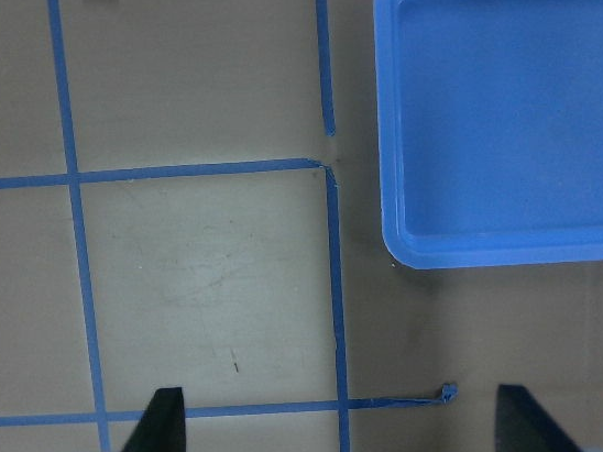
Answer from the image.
Query: Which direction, left or right, aligns the end effector with the blue tray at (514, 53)? Format: JSON
Result: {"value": "right"}
Query: Using the camera on the wrist, should the hand be nudged up or down to point right at the blue tray? Format: JSON
Result: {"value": "up"}
Query: From the fingertips, how far forward (along the gripper axis) is the blue tray? (in centimetres) Format: JSON
Result: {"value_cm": 31.6}
